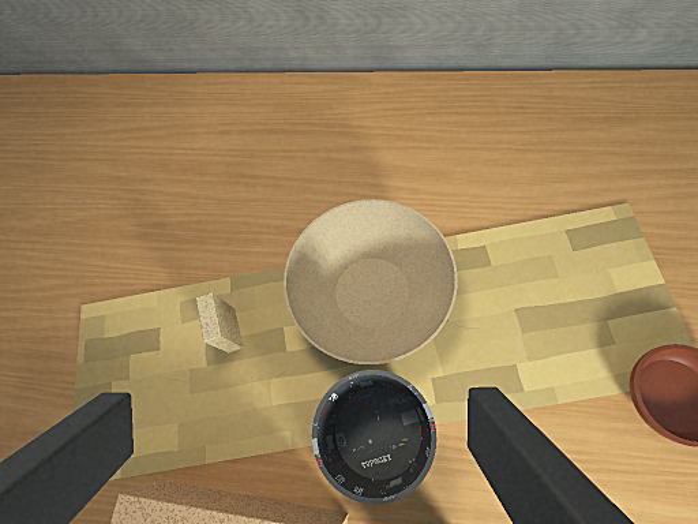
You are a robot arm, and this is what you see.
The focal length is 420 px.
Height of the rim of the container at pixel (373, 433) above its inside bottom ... 10.1 centimetres
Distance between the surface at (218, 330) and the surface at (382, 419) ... 19.6 centimetres
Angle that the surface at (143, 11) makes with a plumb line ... 0 degrees
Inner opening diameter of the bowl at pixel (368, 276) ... 18.0 centimetres
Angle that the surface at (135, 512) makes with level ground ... 0 degrees
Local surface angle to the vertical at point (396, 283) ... 90 degrees
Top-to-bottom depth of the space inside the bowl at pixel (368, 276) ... 5.9 centimetres
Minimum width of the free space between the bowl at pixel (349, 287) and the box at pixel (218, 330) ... 7.3 centimetres
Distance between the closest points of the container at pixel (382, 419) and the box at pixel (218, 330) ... 13.1 centimetres
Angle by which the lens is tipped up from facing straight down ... 22 degrees
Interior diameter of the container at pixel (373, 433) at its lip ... 9.6 centimetres
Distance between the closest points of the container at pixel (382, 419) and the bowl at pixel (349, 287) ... 1.1 centimetres
